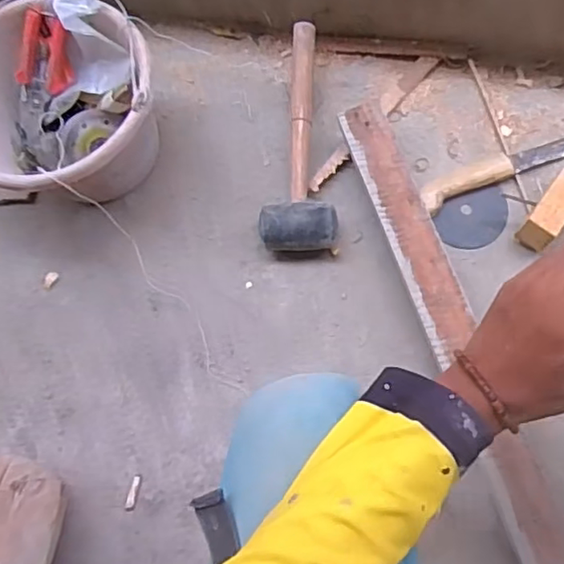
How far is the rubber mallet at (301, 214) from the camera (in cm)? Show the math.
Edge pixels: (299, 21), (299, 257)
Physical size ≈ 30.4 cm
Size in pixels = 257 − 21 = 236 px
Focal length ≈ 610 px
Depth = focal length × physical size / size in pixels = 610 × 30.4 / 236 = 78.6 cm
